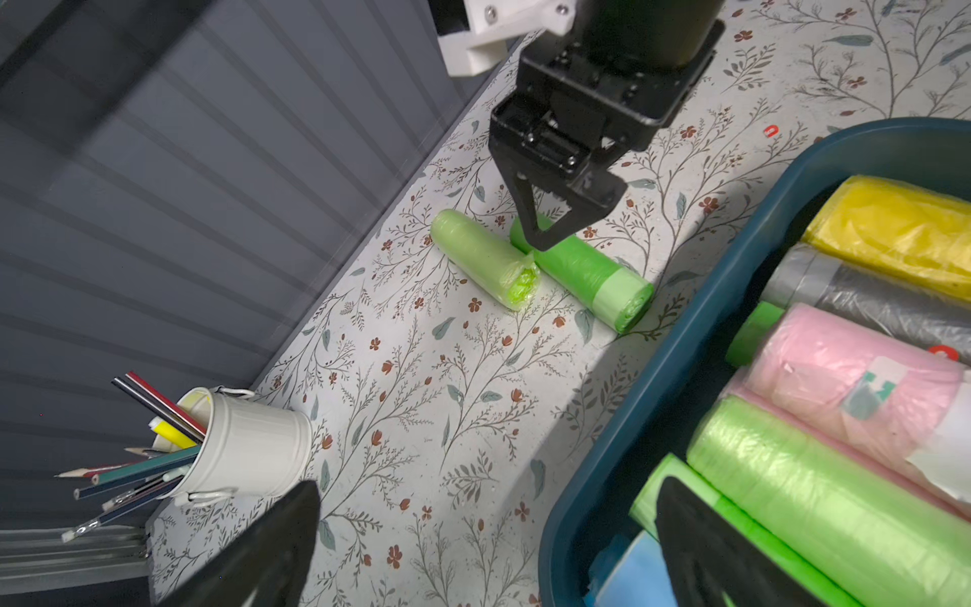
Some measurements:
the dark teal storage box at pixel (628, 443) sideways correction	94 mm right.
side offset from the jaws to the pale green roll at pixel (503, 270)	18 mm right.
camera depth of the pale green roll at pixel (503, 270)	320 mm.
forward end effector travel left to the dark teal storage box at pixel (628, 443)	97 mm.
